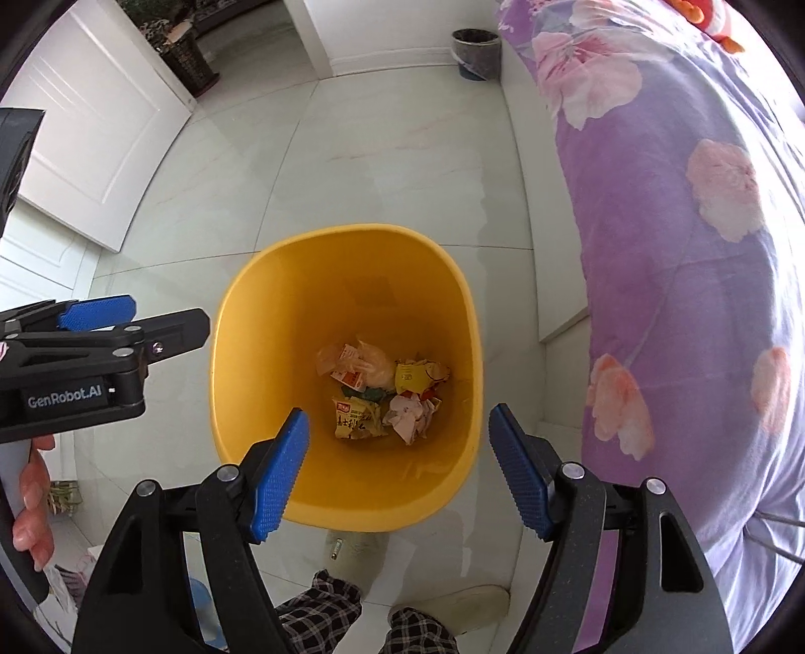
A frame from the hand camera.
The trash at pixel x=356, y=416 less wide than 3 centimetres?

no

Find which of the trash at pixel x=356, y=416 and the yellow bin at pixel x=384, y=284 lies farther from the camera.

The trash lies farther out.

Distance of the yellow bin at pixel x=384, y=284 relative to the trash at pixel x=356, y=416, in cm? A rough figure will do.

Roughly 16 centimetres.

